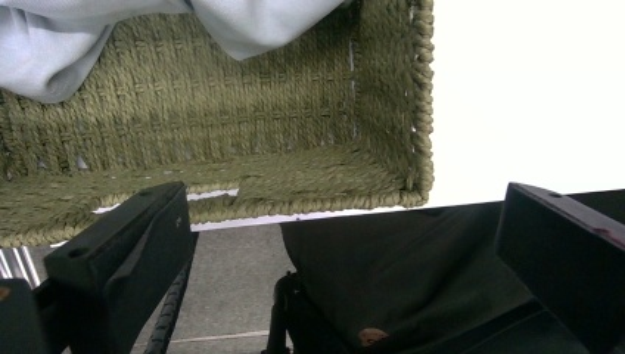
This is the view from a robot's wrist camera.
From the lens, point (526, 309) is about 322 mm away.
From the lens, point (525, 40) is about 249 mm away.
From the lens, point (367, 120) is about 224 mm away.
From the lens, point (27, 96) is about 203 mm away.
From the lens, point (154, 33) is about 215 mm away.
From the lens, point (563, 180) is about 289 mm away.
